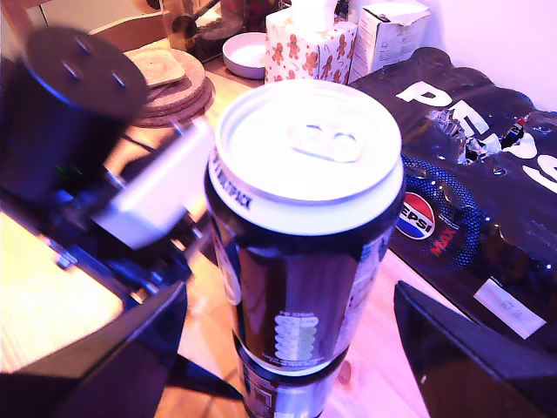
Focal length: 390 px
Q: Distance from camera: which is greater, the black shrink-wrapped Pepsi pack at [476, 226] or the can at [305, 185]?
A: black shrink-wrapped Pepsi pack
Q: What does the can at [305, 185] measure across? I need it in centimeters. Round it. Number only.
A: 6
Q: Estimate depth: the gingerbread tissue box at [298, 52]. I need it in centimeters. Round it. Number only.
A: 62
